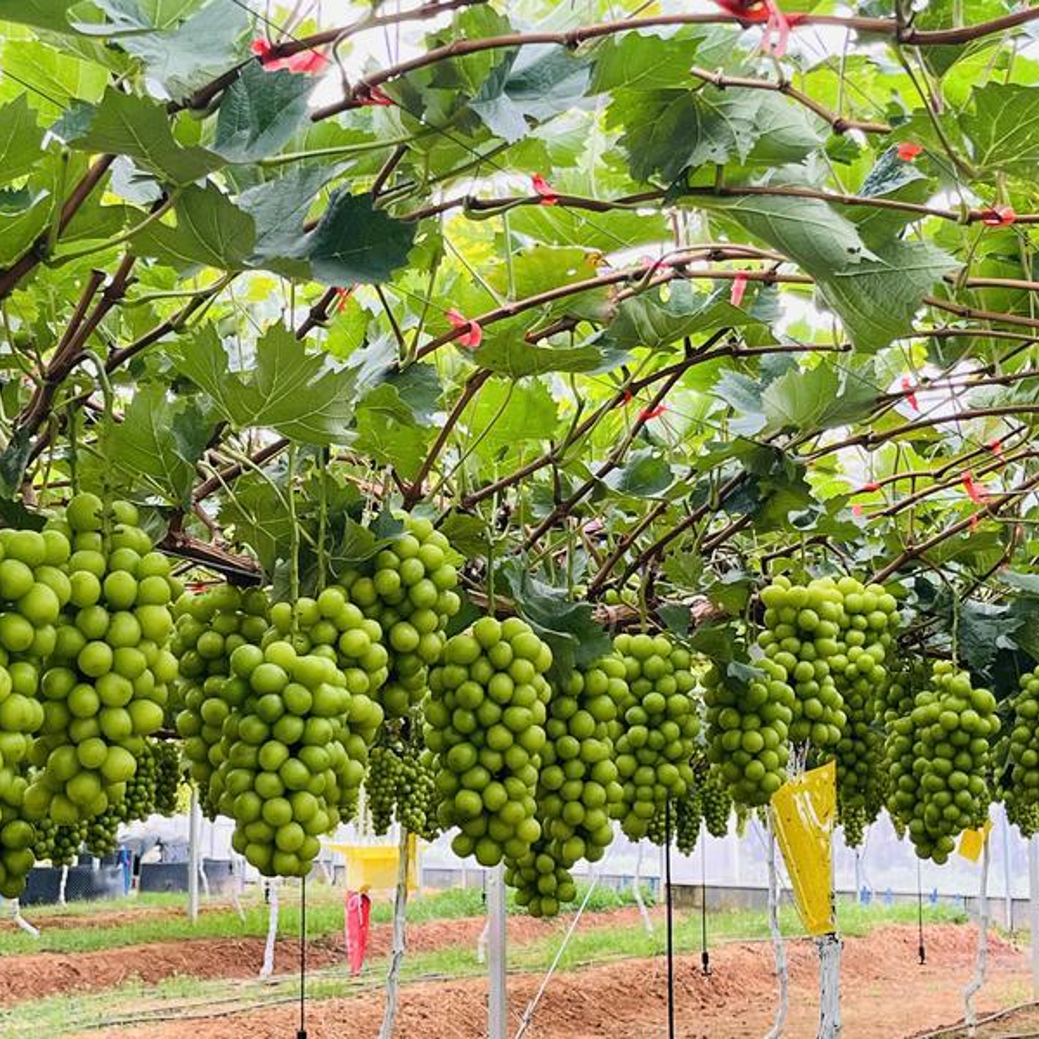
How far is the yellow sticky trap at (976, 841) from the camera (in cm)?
852.3
